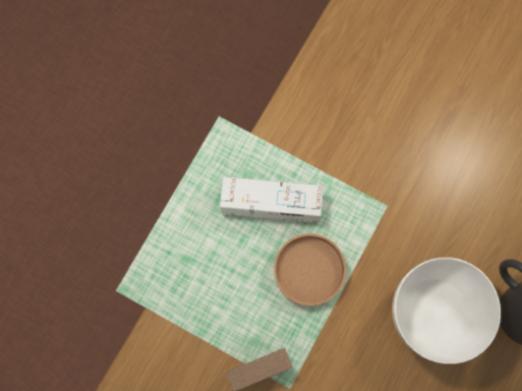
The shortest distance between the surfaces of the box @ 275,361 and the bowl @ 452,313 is 13 centimetres.
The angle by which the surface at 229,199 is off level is 0 deg.
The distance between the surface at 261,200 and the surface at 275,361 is 20 centimetres.
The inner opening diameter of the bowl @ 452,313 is 12 centimetres.
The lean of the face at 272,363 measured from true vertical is 90 deg.
